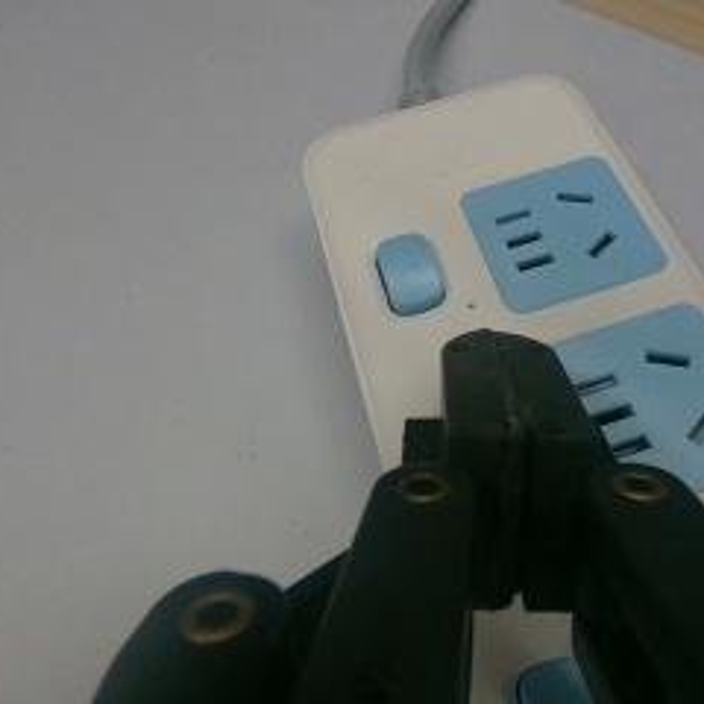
- If a laser pointer's dot moved from the small blue switch seen at column 406, row 274 to the blue socket panel seen at column 564, row 230 on a screen displaying this picture, would it travel right or left?
Options: left | right
- right
- Asked which side of the small blue switch seen at column 406, row 274 the blue socket panel seen at column 564, row 230 is on, which answer would be the truth, right or left?
Options: right | left
- right
- When packing a bag, which of the blue socket panel seen at column 564, row 230 or the small blue switch seen at column 406, row 274 is the less bulky item to fit in?
Options: the blue socket panel | the small blue switch
- the small blue switch
- At the same range, which of the blue socket panel seen at column 564, row 230 or the small blue switch seen at column 406, row 274 would return fewer points to a depth camera?
Options: the blue socket panel | the small blue switch
- the small blue switch
